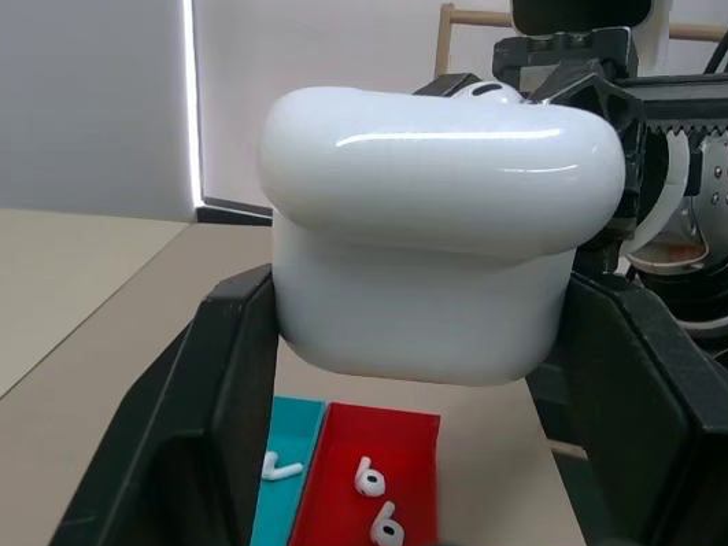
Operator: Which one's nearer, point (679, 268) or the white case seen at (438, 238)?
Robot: Pretty sure it's the white case seen at (438, 238).
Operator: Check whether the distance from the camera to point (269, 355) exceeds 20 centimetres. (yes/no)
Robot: No
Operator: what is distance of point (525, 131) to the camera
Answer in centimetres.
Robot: I'd estimate 7 centimetres.
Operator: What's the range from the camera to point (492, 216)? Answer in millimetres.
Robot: Estimated at 73 millimetres.
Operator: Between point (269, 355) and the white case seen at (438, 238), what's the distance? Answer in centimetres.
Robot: 4 centimetres
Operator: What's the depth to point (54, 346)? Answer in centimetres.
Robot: That's 43 centimetres.
